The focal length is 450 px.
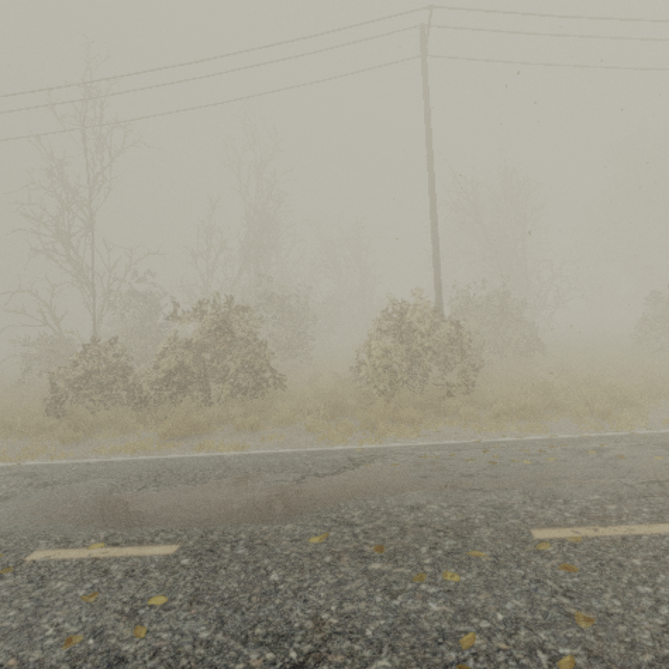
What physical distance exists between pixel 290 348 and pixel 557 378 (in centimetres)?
1210

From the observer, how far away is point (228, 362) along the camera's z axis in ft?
42.1

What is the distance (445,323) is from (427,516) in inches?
294

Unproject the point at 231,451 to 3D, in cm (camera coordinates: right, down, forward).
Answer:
(-191, 223, 885)

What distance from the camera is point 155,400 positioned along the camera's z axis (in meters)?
13.2

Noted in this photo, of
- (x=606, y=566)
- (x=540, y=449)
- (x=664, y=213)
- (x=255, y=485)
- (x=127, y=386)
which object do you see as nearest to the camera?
(x=606, y=566)

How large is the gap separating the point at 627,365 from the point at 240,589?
15.0m

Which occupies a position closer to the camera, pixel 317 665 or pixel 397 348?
pixel 317 665

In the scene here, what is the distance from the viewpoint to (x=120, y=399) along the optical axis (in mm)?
14125

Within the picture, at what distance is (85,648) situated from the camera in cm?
339

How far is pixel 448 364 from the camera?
11.9m

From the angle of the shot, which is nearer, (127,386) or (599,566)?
(599,566)

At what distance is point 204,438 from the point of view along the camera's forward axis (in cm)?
1027

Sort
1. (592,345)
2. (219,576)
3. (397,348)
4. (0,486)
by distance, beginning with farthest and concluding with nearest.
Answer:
(592,345) > (397,348) > (0,486) > (219,576)

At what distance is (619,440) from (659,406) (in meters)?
3.83

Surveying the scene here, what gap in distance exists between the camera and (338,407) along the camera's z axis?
11.7m

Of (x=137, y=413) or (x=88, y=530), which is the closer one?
(x=88, y=530)

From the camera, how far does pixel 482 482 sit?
18.5 ft

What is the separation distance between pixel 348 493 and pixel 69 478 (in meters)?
4.69

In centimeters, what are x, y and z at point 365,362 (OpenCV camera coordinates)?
(90, 78, 1237)

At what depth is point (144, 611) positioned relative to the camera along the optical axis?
12.2 ft

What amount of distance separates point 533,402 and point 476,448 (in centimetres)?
344

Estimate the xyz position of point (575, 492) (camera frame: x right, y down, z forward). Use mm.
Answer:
(2817, 1842, 5056)
